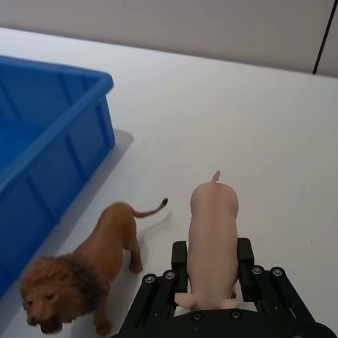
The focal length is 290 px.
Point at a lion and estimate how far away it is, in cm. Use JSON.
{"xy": [80, 272], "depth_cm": 13.8}
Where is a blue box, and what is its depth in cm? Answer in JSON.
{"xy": [43, 169], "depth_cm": 19.8}
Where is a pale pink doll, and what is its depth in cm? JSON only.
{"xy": [213, 231], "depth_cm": 15.8}
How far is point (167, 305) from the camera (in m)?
0.131
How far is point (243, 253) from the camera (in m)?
0.157
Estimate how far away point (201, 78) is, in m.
0.406
